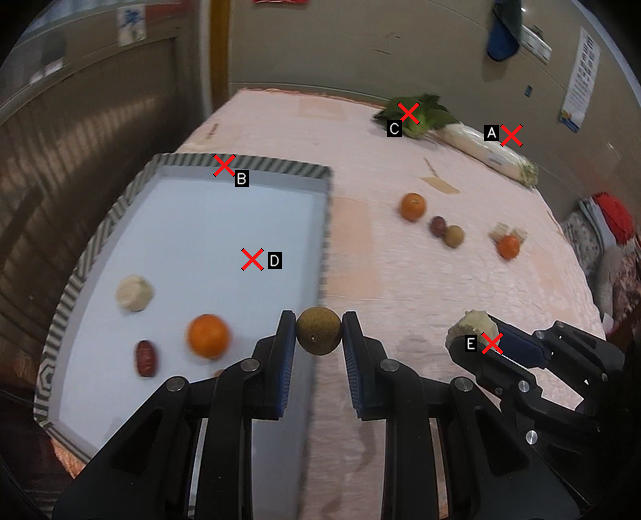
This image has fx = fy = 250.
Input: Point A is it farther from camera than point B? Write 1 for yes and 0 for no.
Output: 1
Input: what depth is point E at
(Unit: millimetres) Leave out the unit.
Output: 110
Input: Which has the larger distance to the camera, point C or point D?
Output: point C
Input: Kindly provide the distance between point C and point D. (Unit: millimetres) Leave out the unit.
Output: 426
